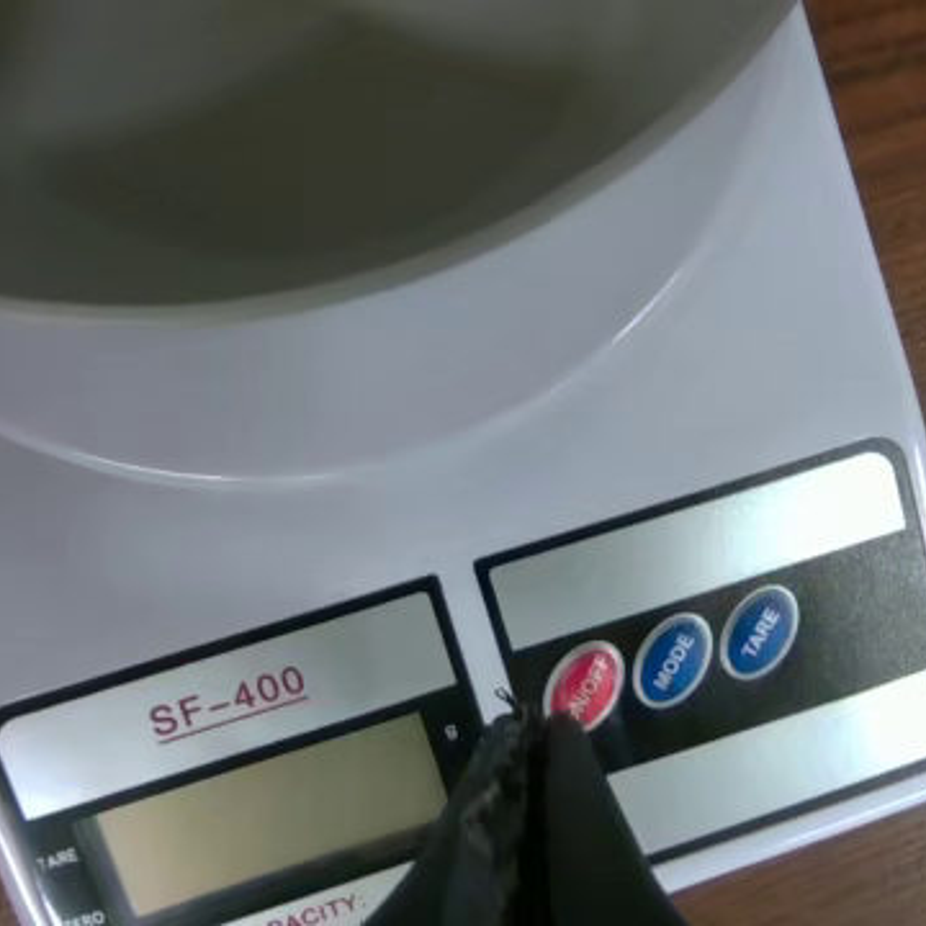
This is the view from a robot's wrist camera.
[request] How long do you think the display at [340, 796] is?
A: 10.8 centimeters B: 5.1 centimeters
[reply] B
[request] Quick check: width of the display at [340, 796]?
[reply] 1.7 centimeters.
